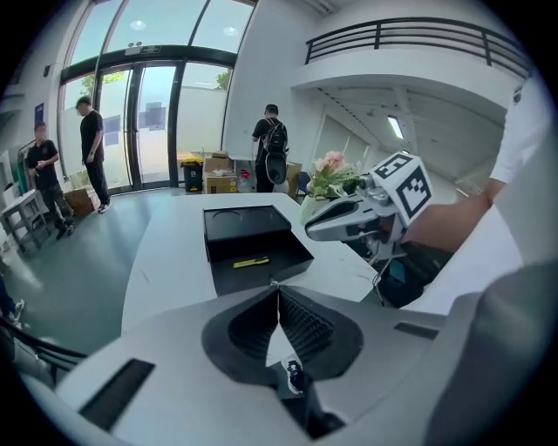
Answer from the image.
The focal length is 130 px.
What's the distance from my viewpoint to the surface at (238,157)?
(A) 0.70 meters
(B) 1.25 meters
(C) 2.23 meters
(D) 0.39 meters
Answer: C
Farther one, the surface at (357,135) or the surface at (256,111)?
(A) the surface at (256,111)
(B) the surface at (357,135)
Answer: B
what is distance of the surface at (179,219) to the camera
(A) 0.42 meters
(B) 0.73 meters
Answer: A
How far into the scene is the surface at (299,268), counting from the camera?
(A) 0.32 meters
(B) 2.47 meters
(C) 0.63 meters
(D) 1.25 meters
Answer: A
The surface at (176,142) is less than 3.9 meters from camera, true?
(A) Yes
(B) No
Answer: A
